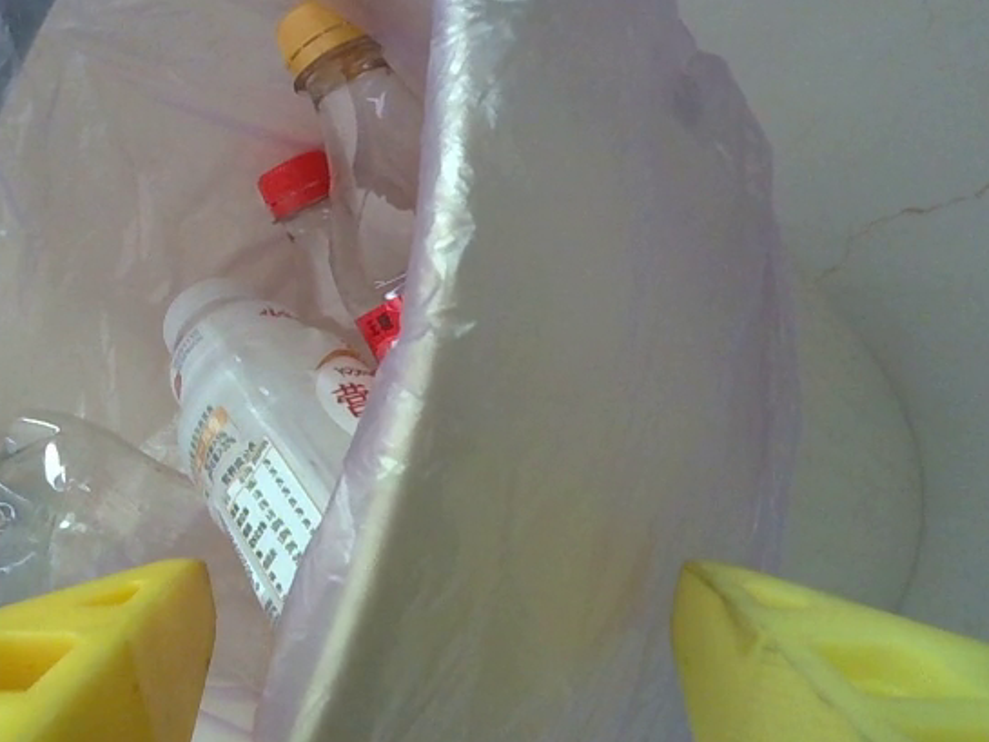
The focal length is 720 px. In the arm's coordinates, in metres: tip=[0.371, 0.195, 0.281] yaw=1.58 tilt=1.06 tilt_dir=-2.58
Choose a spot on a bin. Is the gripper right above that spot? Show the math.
Bin: at (579, 423)
Where the gripper would land: (908, 612)
Offset right in the image ≈ 0.024 m (measured in the arm's xy plane; from this camera angle, the point appears left of the landing spot)
Offset up in the image ≈ 0.018 m
Image right, in the arm's axes = (cos(yaw), sin(yaw)) = (cos(1.58), sin(1.58)) = (-0.009, 1.000)
Image up, in the arm's axes = (-sin(yaw), cos(yaw)) = (-1.000, -0.009)
Move = offset right × image right + offset up × image up = 0.024 × (-0.009, 1.000) + 0.018 × (-1.000, -0.009) = (-0.018, 0.024) m
Goal = tip + move = (0.371, 0.195) + (-0.018, 0.024) = (0.353, 0.219) m
Distance to move = √((-0.018)² + 0.024²) = 0.030 m
Lined up (within 0.02 m)? 0.030 ≥ 0.02, so no
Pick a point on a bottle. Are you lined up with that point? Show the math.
Bottle: at (371, 115)
Where the gripper would land: (908, 612)
Offset right in the image ≈ -0.065 m
Offset up in the image ≈ 0.136 m
Image right, in the arm's axes = (cos(yaw), sin(yaw)) = (cos(1.58), sin(1.58)) = (-0.009, 1.000)
Image up, in the arm's axes = (-sin(yaw), cos(yaw)) = (-1.000, -0.009)
Move = offset right × image right + offset up × image up = -0.065 × (-0.009, 1.000) + 0.136 × (-1.000, -0.009) = (-0.135, -0.066) m
Goal = tip + move = (0.371, 0.195) + (-0.135, -0.066) = (0.236, 0.129) m
Distance to move = √((-0.135)² + (-0.066)²) = 0.150 m
Lined up (within 0.02 m)? 0.150 ≥ 0.02, so no
